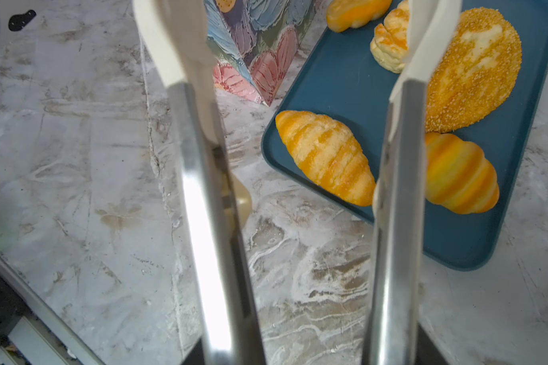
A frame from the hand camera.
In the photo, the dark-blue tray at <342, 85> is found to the right of the gripper.
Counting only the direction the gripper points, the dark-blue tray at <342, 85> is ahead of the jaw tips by 282 mm.
